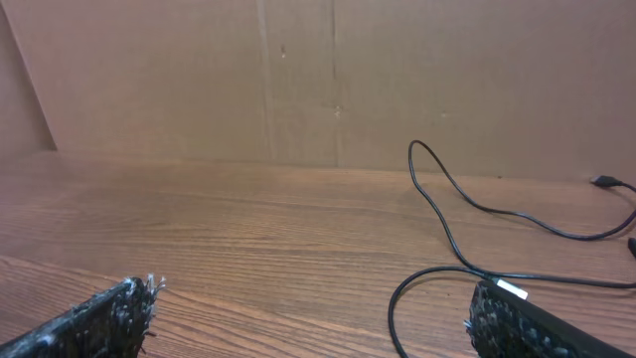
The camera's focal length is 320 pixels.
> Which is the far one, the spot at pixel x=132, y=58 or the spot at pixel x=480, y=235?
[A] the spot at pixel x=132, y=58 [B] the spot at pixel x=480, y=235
[A] the spot at pixel x=132, y=58
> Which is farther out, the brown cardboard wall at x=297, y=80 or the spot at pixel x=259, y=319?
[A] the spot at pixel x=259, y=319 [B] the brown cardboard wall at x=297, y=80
[B] the brown cardboard wall at x=297, y=80
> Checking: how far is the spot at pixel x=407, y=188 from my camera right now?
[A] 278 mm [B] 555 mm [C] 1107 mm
[B] 555 mm
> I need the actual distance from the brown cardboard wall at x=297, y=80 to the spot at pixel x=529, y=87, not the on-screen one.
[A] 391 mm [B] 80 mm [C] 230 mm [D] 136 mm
[A] 391 mm
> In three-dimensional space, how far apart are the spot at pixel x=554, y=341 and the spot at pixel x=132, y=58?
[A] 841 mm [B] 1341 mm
[A] 841 mm
